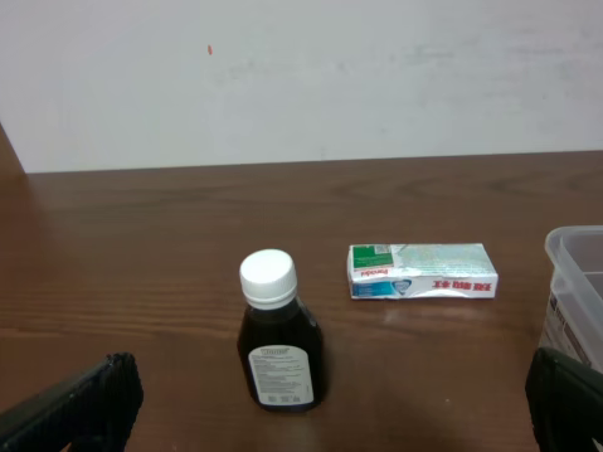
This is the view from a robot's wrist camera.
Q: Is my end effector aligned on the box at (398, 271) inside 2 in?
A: no
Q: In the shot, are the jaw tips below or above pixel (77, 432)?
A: above
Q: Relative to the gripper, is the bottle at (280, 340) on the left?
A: yes
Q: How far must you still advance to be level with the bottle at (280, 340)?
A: 11.0 cm
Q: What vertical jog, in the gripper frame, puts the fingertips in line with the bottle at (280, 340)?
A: down by 8.9 cm
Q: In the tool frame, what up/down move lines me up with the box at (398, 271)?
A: down by 10.9 cm
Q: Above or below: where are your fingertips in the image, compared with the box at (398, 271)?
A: below
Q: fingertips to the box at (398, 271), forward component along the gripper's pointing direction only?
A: 21.4 cm
